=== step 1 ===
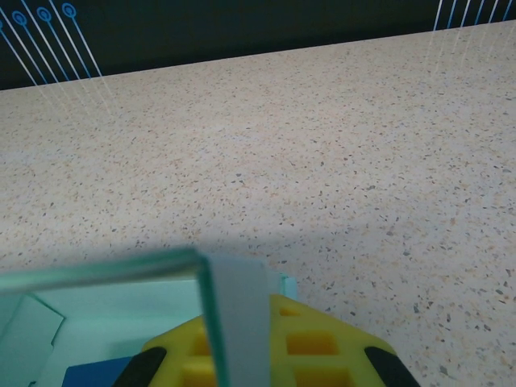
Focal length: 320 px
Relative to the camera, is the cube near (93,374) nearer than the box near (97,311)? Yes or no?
Yes
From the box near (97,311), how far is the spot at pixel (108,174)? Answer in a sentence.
distance from the box near (97,311) to the spot at pixel (108,174) is roughly 0.15 m
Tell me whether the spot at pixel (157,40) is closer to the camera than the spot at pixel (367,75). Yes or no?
No
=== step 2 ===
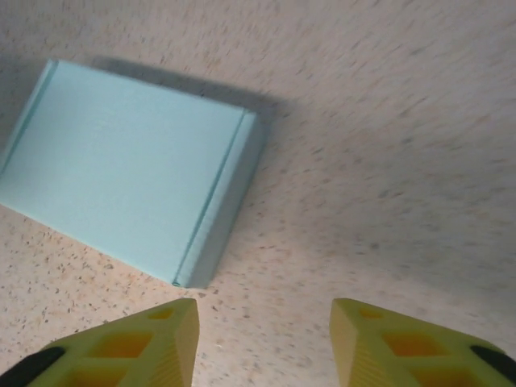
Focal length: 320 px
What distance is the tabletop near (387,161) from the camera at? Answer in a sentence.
The tabletop near (387,161) lies at roughly 0.19 m from the camera.
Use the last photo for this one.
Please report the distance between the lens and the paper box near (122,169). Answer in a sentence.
From where the picture was taken, the paper box near (122,169) is about 0.18 m away.
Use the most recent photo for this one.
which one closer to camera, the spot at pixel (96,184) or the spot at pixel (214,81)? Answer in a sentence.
Comparing the spot at pixel (96,184) with the spot at pixel (214,81), the nearer to the camera is the spot at pixel (96,184).
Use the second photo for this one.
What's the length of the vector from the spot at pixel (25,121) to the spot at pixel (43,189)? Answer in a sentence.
As the crow flies, the spot at pixel (25,121) to the spot at pixel (43,189) is 0.05 m.
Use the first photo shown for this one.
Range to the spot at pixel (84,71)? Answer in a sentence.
From the lens, the spot at pixel (84,71) is about 0.49 m away.
